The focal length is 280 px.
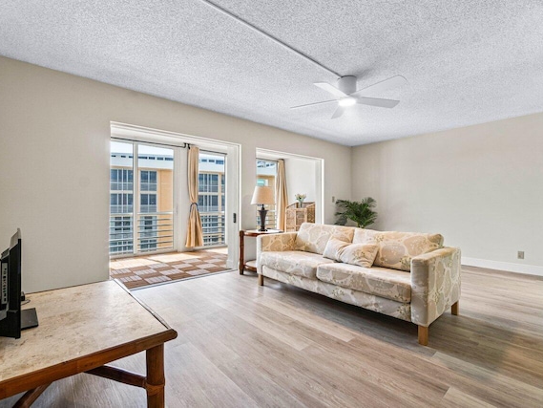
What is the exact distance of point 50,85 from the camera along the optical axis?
3013 millimetres

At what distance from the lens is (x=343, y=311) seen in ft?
9.47

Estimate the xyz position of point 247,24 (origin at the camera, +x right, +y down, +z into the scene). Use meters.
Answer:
(-0.18, -1.37, 2.16)

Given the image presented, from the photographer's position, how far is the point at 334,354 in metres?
2.06

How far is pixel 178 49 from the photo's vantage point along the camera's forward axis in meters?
2.54

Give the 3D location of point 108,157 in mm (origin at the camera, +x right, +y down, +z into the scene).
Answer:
(-1935, -556, 3394)

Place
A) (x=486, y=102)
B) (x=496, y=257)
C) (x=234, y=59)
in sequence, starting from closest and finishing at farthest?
(x=234, y=59)
(x=486, y=102)
(x=496, y=257)

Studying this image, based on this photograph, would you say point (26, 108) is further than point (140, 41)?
Yes

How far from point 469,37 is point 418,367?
2.57m

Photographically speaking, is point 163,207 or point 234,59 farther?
point 163,207

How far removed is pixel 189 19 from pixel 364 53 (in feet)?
4.92

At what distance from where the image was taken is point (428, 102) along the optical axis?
3727 mm

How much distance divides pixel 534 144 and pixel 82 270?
646cm

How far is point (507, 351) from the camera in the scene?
6.78 ft

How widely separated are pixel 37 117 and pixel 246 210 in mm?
2846

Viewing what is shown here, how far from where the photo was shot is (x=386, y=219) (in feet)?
19.9

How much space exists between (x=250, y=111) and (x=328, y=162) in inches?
99.0

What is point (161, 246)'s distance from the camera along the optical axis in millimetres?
6115

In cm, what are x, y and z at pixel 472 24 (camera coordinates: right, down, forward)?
(153, -136, 209)

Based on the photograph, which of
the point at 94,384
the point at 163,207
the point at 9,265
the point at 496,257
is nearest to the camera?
the point at 9,265

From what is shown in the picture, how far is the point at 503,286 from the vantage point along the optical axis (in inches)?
143

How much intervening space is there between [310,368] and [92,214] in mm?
2875

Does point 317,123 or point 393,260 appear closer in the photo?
point 393,260
